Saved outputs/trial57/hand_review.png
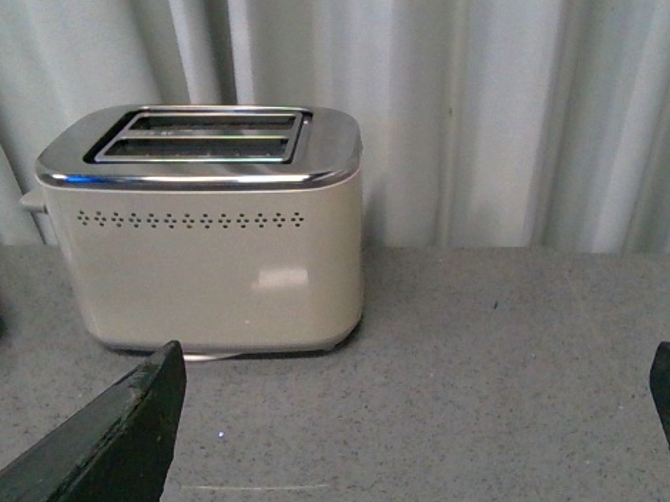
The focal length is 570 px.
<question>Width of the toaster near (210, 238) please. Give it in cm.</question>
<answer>23.4 centimetres</answer>
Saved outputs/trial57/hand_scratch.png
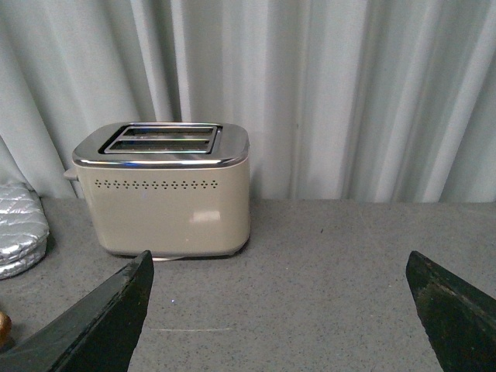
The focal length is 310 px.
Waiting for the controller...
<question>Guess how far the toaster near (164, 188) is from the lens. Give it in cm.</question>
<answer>41.9 centimetres</answer>
